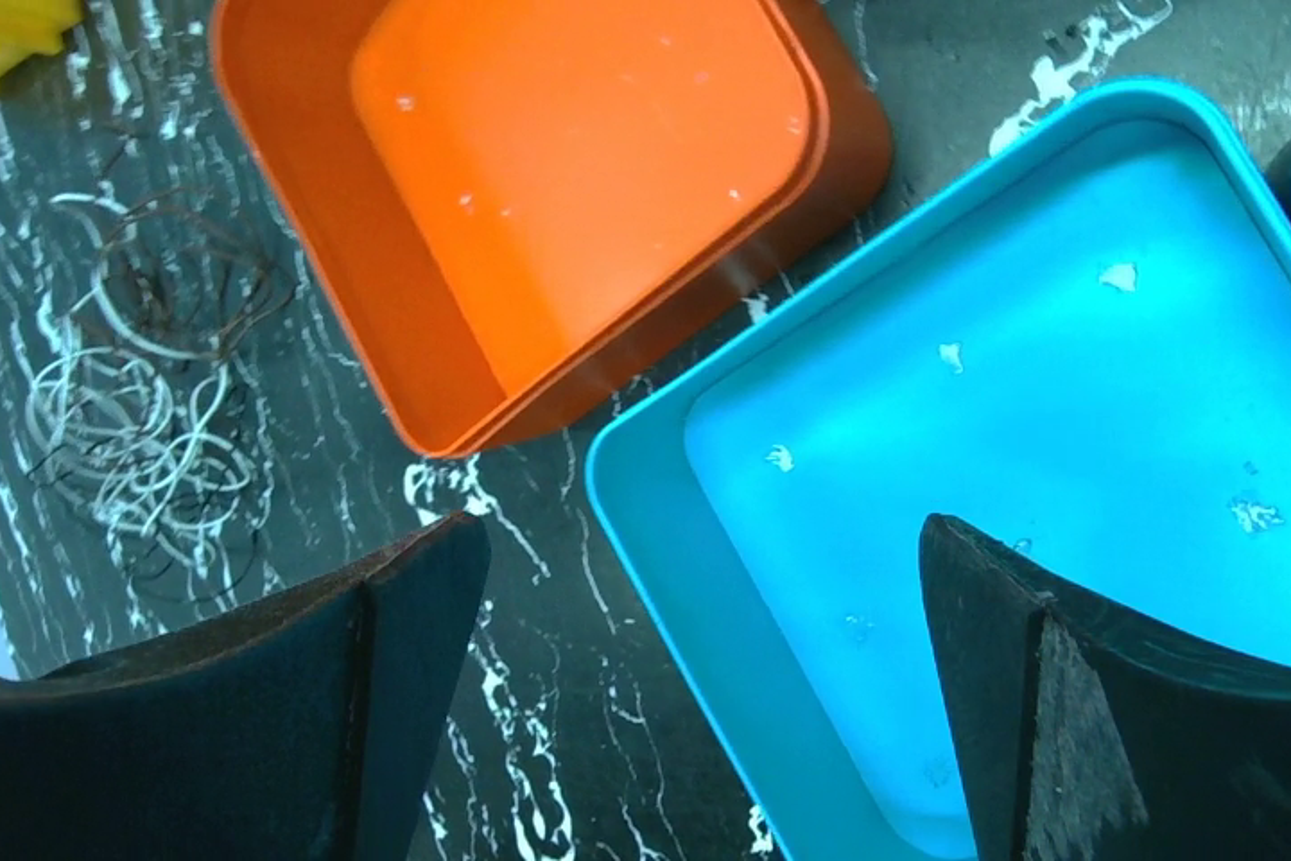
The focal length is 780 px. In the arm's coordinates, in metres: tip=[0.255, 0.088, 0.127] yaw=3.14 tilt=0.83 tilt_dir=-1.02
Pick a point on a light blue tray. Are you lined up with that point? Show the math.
Light blue tray: pixel (1071, 368)
Going straight down, the gripper lands at: (888, 432)
Offset right in the picture ~ 0.052 m
Offset up in the picture ~ 0.022 m
Picture right, in the arm's axes = (cos(yaw), sin(yaw)) = (cos(3.14), sin(3.14)) = (-1.000, 0.002)
Picture up, in the arm's axes = (-sin(yaw), cos(yaw)) = (-0.002, -1.000)
Move = offset right * picture right + offset up * picture up = 0.052 * (-1.000, 0.002) + 0.022 * (-0.002, -1.000) = (-0.052, -0.022) m
New position = tip + move = (0.255, 0.088) + (-0.052, -0.022) = (0.203, 0.066) m
Length of the move = sqrt((-0.052)**2 + (-0.022)**2) = 0.056 m
Lined up (within 0.02 m)? 0.056 >= 0.02, so no
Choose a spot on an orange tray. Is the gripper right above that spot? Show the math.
Orange tray: pixel (560, 165)
Going straight down, the gripper lands at: (888, 432)
Offset right in the picture ~ -0.126 m
Offset up in the picture ~ 0.090 m
Picture right, in the arm's axes = (cos(yaw), sin(yaw)) = (cos(3.14), sin(3.14)) = (-1.000, 0.002)
Picture up, in the arm's axes = (-sin(yaw), cos(yaw)) = (-0.002, -1.000)
Move = offset right * picture right + offset up * picture up = -0.126 * (-1.000, 0.002) + 0.090 * (-0.002, -1.000) = (0.126, -0.090) m
New position = tip + move = (0.255, 0.088) + (0.126, -0.090) = (0.381, -0.002) m
Length of the move = sqrt(0.126**2 + (-0.090)**2) = 0.155 m
Lined up (within 0.02 m)? 0.155 >= 0.02, so no
